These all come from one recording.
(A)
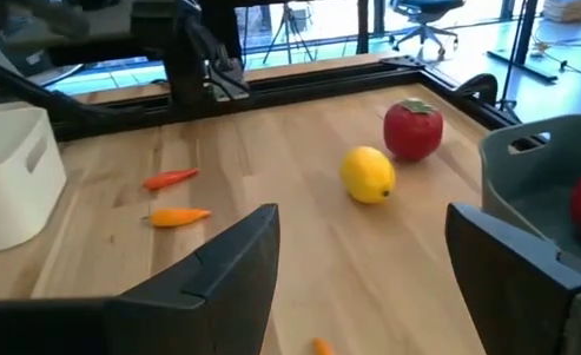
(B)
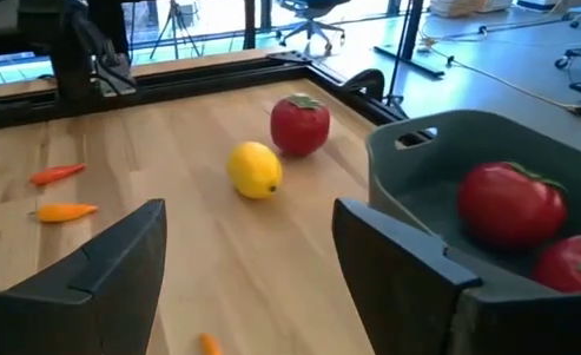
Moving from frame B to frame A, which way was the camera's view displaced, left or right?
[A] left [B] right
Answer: [A] left
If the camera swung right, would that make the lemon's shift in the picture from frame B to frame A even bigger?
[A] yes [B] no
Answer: [B] no
